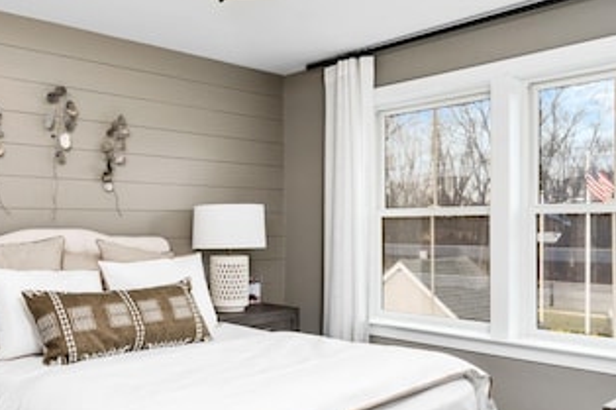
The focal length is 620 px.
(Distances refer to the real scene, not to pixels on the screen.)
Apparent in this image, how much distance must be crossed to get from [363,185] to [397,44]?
0.93 meters

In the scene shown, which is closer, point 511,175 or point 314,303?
point 511,175

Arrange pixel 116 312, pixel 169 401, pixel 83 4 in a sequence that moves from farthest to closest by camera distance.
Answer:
pixel 83 4 → pixel 116 312 → pixel 169 401

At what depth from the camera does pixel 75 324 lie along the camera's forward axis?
242 cm

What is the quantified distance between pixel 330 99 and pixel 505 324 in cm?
186

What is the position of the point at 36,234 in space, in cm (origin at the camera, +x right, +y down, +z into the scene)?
(-148, 16, 317)

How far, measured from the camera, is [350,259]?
14.1ft

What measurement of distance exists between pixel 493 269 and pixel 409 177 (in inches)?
35.2

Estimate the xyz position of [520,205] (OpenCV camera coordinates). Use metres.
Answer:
(1.18, 0.01, 3.83)

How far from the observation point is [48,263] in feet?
9.81

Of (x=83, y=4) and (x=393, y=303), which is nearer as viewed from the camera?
(x=83, y=4)

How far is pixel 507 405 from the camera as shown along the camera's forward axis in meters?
3.75

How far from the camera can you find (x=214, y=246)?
3916 millimetres

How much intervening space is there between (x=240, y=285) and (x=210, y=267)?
0.26 meters

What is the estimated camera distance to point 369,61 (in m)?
4.28

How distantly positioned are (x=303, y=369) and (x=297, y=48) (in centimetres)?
254

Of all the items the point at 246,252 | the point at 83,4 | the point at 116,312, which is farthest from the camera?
the point at 246,252

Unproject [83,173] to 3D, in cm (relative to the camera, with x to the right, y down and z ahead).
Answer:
(-134, -19, 354)

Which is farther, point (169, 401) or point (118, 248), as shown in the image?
point (118, 248)

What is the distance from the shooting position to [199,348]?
263 centimetres

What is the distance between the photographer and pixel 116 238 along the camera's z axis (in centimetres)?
360

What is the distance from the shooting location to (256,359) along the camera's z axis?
96.0 inches

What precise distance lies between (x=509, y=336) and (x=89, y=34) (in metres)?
3.01
